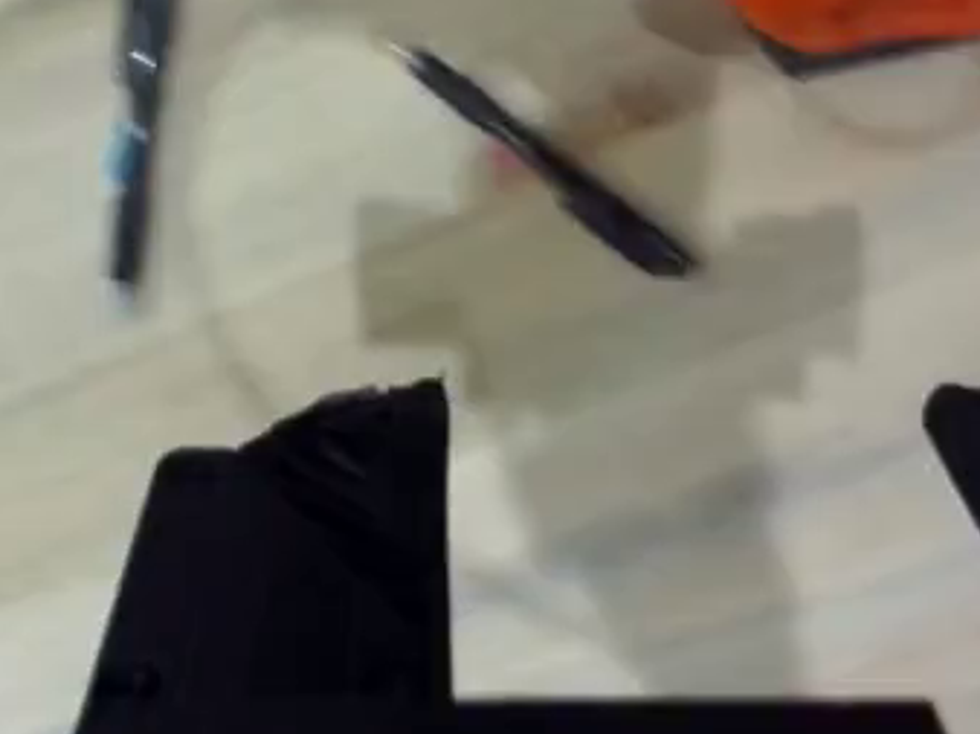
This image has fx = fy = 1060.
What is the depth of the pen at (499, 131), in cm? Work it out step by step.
Physical size: about 14.1 cm
Edges: (389, 45), (684, 275)
Size in pixels = sqrt((684 - 389)^2 + (275 - 45)^2) = 374 px
Distance from the camera = focal length * physical size / size in pixels = 1060 * 14.1 / 374 = 40.0 cm
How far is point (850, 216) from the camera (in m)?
0.402
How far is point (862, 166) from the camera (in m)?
0.399
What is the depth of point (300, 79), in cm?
40.1
